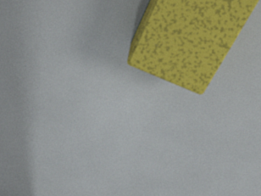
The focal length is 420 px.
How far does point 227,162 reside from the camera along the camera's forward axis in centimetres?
40.2

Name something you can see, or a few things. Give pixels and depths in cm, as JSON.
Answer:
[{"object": "sponge", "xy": [196, 11], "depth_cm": 29.1}]

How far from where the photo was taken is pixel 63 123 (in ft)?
1.29

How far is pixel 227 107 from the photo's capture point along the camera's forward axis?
37.0 centimetres

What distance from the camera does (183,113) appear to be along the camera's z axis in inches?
14.88

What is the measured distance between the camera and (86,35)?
0.35 metres

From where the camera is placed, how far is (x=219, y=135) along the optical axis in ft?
1.27

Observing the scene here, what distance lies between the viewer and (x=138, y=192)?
1.417ft
